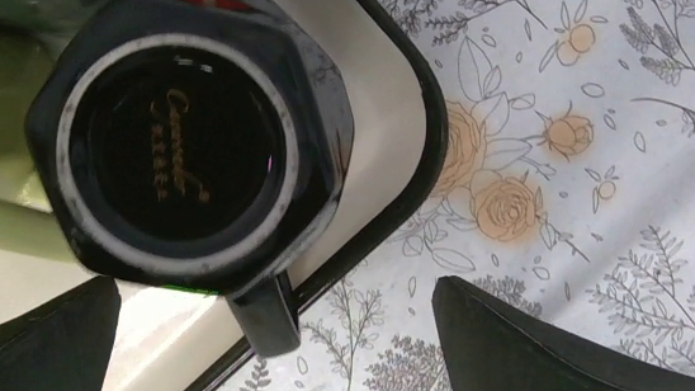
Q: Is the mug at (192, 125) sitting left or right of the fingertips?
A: left
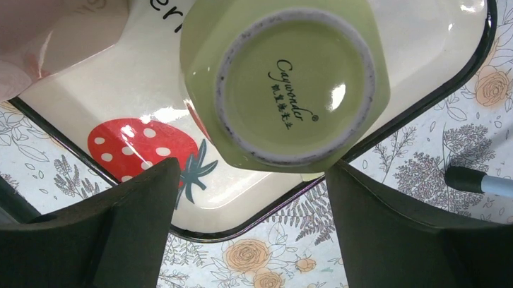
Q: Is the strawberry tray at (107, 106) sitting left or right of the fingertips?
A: left
